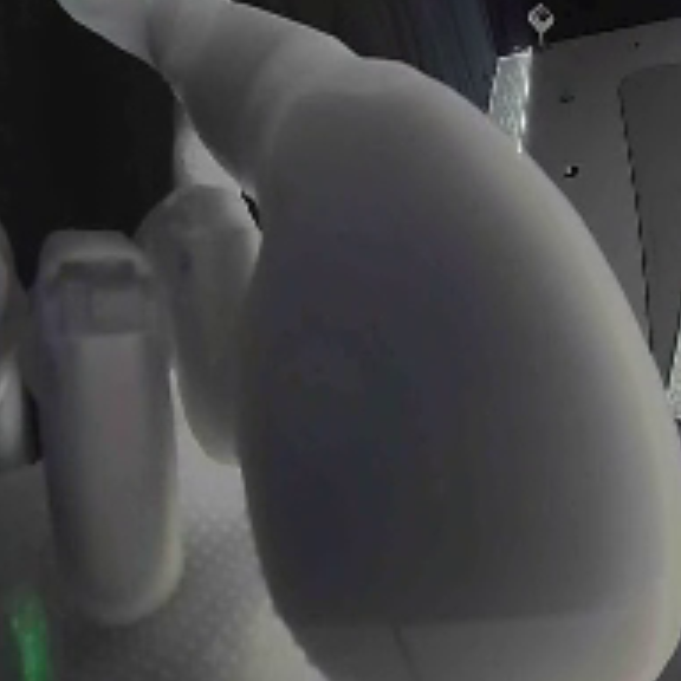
3D dist the spot at (551,161) to the spot at (86,189) - 69.5 inches
direct distance the spot at (47,196)–the spot at (5,51) - 6.0 inches
distance camera to the spot at (547,111) - 76.0 inches
